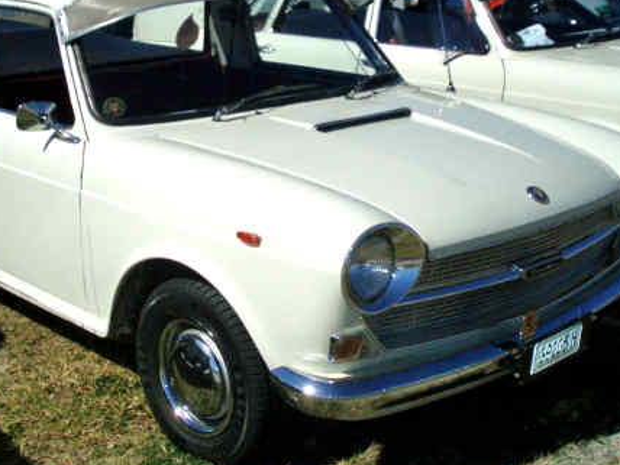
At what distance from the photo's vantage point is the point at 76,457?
3397 millimetres

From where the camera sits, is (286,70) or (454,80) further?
(454,80)

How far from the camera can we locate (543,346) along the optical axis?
321 centimetres

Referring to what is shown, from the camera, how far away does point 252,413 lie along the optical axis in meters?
3.05

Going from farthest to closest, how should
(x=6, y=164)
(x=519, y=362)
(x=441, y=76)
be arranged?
(x=441, y=76)
(x=6, y=164)
(x=519, y=362)

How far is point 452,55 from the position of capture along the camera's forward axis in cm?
591

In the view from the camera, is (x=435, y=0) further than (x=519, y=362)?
Yes

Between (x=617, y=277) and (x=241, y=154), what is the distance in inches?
61.5

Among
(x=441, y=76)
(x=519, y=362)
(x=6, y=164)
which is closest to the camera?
(x=519, y=362)

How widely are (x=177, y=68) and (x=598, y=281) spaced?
195 cm

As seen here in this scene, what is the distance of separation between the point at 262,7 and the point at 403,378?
217 cm

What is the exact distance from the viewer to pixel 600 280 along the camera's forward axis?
3.62 metres

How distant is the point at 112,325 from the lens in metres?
3.47

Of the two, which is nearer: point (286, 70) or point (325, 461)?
point (325, 461)

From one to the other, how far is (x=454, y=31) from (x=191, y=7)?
242 cm

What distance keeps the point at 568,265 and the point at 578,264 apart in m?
0.10

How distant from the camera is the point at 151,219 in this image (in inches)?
125

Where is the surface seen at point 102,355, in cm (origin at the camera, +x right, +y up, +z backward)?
(-96, -57, -422)

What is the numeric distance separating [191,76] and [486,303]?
165cm

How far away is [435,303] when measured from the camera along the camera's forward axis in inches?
118

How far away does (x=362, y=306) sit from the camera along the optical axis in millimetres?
2819

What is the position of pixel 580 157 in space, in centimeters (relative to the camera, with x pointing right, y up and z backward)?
(106, 30, -371)

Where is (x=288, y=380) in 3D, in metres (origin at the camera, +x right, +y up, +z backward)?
(-0.07, -0.45, -2.84)
